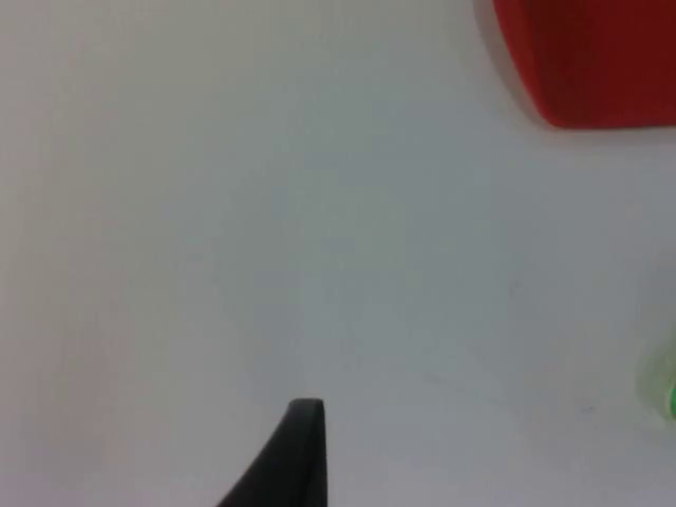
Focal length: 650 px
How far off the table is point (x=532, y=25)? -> 2.3cm
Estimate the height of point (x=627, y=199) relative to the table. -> 0.0cm
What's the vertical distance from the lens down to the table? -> 44.4cm
